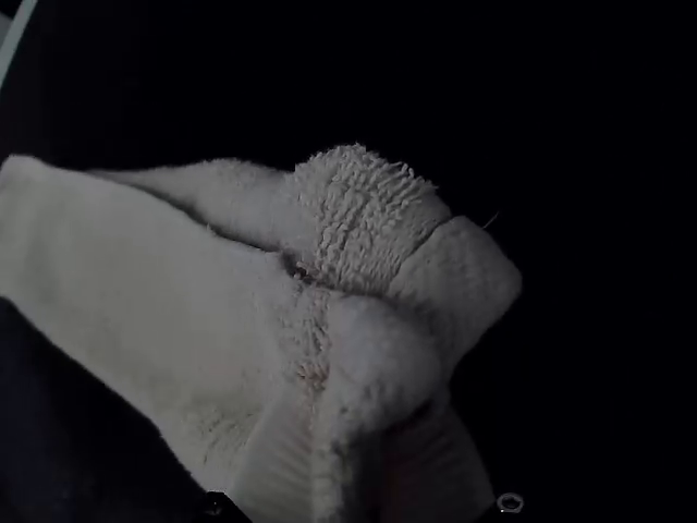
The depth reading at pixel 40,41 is 19 inches.
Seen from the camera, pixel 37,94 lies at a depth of 17 inches.
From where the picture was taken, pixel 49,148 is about 15 inches away.
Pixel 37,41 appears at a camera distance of 19 inches.
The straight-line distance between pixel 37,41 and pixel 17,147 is 6 inches.
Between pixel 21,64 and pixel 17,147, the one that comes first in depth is pixel 17,147.
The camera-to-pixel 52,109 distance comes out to 16 inches.
